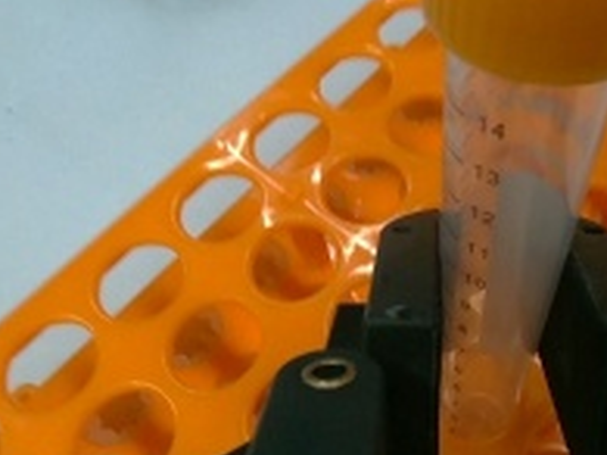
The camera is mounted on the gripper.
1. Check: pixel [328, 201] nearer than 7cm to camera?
nope
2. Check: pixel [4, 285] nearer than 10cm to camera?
nope
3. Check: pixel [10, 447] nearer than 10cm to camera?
nope
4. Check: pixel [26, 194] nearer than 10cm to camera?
nope
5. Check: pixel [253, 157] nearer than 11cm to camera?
nope
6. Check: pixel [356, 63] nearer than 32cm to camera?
yep
